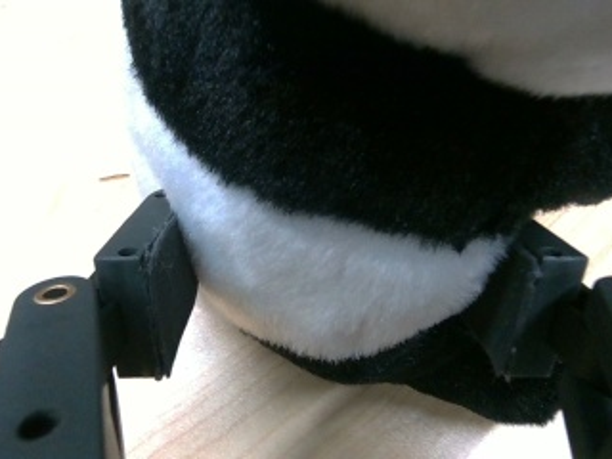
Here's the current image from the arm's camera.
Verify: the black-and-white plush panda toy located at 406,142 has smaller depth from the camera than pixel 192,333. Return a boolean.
true
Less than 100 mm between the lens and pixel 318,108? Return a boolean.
true
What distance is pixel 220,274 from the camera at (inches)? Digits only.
3.5
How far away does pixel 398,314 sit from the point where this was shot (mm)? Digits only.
93
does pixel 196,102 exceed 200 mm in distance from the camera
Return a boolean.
false
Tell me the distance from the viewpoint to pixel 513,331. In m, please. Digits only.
0.080
